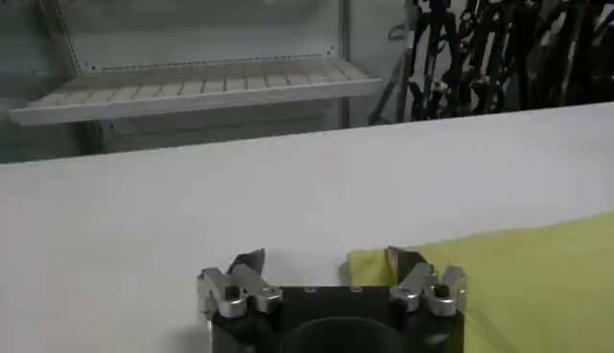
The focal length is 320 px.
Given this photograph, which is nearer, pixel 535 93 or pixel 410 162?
pixel 410 162

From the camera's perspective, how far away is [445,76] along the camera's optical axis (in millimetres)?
957

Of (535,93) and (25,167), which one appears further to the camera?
(535,93)

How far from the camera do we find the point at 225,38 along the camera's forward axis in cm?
106.4

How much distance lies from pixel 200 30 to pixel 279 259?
103.1 cm

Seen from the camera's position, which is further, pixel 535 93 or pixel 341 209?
pixel 535 93

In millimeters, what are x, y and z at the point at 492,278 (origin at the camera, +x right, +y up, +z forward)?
(123, -66, 210)

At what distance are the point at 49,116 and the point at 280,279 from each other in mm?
817

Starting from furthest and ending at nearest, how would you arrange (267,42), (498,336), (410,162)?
1. (267,42)
2. (410,162)
3. (498,336)

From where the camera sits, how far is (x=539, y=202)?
0.926 ft

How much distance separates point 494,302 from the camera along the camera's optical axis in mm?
194

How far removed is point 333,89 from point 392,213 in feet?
2.01

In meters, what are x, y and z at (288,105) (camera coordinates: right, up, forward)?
(-0.074, 0.278, 1.183)

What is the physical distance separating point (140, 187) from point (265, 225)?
148 millimetres

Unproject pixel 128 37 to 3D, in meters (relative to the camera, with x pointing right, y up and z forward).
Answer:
(-0.574, 0.455, 1.002)

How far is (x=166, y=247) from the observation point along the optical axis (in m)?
0.24

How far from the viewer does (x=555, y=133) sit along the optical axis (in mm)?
407

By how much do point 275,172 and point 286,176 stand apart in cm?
1.5

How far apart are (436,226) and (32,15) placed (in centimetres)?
120.5

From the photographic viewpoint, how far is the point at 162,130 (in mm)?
1137

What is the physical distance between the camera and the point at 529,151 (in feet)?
1.21

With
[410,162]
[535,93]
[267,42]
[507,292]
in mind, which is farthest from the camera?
[535,93]

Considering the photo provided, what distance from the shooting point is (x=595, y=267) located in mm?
216
